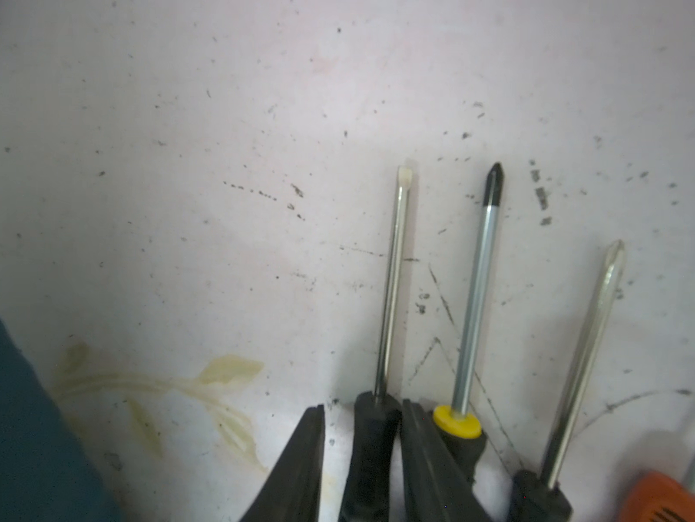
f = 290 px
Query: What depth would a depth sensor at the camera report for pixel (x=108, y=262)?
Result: It's 12.7 cm away.
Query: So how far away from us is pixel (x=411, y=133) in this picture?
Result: It's about 9.7 cm away.
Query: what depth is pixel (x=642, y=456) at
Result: Its depth is about 8.7 cm.
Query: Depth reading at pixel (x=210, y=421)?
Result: Its depth is about 12.1 cm.
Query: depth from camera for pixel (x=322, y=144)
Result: Roughly 10.4 cm.
